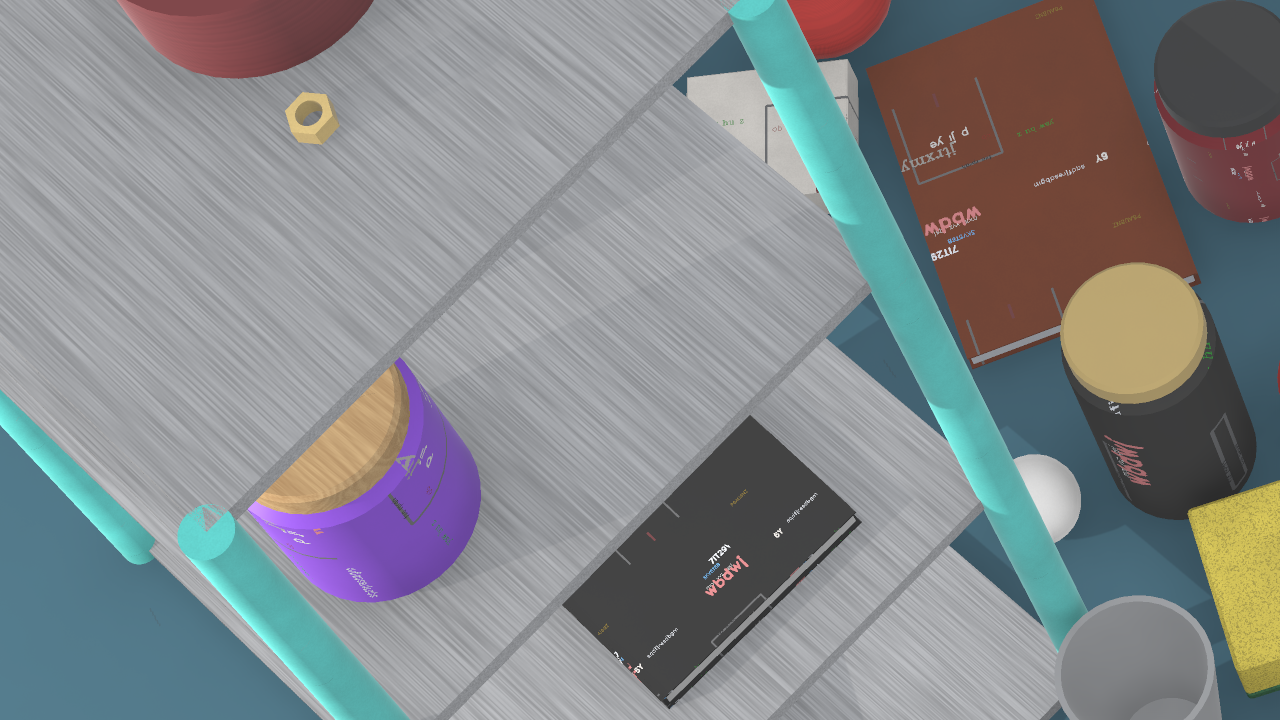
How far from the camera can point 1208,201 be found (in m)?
2.403

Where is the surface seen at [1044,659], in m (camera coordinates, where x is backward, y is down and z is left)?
(-2.338, 0.142, -0.192)

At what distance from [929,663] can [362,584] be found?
0.511 metres

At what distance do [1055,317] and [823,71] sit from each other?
0.601ft

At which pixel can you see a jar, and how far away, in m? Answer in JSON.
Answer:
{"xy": [1157, 389], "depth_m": 2.227}

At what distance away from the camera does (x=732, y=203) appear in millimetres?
1963

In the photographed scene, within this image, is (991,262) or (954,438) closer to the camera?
(954,438)

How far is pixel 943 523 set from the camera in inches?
83.91

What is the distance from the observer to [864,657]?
236.3 centimetres

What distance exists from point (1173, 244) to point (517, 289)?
53.3cm

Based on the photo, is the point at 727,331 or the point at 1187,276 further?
the point at 1187,276

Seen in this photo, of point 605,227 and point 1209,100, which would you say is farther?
point 1209,100

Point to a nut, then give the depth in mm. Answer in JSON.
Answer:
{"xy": [304, 109], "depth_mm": 1760}

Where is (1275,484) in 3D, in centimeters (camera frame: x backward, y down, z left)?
(-231.0, 5.9, -29.9)

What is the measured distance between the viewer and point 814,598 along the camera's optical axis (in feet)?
6.997

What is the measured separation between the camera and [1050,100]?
8.058ft

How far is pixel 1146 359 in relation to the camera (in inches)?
87.80

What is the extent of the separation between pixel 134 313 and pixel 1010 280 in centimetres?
76.4

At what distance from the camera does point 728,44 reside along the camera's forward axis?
99.73 inches
